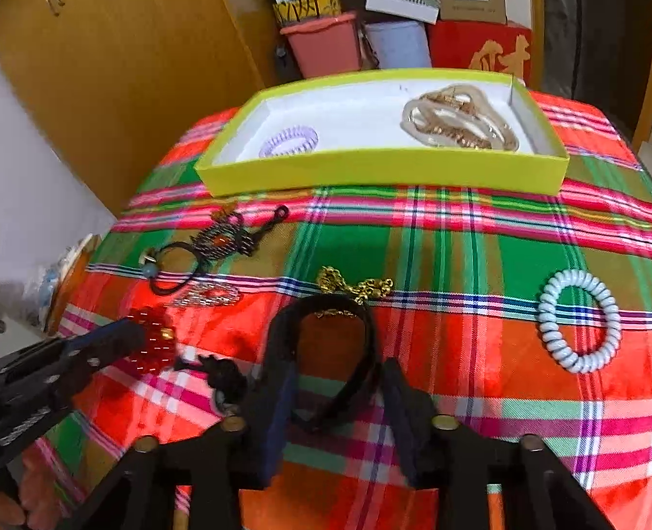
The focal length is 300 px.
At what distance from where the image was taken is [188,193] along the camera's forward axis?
273mm

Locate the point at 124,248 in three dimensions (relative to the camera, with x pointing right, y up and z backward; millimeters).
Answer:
(-205, 21, -256)

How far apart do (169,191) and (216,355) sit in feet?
0.718

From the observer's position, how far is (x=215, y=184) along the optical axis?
234mm

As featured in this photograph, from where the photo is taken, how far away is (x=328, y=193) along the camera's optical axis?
0.210 meters

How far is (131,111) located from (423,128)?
835mm

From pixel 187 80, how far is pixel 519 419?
0.849m

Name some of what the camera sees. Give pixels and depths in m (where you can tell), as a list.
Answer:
- black band bracelet [321,355]
- lilac spiral hair tie [288,140]
- small charm [226,378]: 0.123 m

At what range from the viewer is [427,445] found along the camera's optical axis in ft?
0.221

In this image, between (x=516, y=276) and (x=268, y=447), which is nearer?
(x=268, y=447)

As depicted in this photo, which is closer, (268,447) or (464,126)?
(268,447)

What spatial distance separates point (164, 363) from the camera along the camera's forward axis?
0.528 ft

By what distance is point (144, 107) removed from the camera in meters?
0.633

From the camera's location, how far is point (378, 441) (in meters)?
0.111

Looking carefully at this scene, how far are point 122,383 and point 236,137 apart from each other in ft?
0.793

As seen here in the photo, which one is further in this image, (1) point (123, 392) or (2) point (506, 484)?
(1) point (123, 392)

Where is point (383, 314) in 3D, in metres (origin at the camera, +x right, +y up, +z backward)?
(0.029, -0.025, -0.146)

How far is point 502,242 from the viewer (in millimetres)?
151
